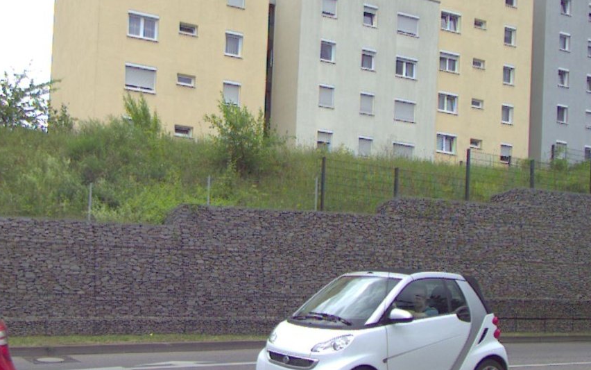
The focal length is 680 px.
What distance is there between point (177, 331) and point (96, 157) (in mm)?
6164

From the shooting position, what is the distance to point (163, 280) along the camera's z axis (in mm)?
14296

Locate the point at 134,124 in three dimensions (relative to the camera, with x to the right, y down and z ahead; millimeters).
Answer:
(-4974, -1827, 20975)

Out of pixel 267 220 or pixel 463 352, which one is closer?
pixel 463 352

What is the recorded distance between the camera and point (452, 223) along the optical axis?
18986 mm

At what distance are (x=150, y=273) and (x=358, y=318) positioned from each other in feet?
25.4

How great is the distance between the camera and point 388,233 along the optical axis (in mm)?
17821

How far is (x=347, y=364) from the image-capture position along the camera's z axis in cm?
713

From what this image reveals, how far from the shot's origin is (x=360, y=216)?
17.3 meters

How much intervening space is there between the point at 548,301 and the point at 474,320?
1257 cm

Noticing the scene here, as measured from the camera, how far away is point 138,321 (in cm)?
1355

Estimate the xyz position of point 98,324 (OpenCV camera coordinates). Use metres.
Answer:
(-3.89, 2.64, 13.05)

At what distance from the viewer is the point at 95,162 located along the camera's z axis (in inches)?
677

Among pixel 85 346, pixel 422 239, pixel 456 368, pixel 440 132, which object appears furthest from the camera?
pixel 440 132

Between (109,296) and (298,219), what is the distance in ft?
16.6

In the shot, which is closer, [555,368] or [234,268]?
[555,368]

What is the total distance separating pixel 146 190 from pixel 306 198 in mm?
4223

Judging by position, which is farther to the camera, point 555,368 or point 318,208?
point 318,208

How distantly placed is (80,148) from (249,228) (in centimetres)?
560

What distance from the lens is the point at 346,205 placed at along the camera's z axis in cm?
1822

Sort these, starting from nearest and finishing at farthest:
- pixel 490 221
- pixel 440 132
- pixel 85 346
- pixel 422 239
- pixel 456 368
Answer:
1. pixel 456 368
2. pixel 85 346
3. pixel 422 239
4. pixel 490 221
5. pixel 440 132

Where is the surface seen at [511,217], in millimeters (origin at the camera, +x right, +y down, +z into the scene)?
(5743, 916, 20093)

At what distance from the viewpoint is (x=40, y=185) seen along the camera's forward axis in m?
16.0
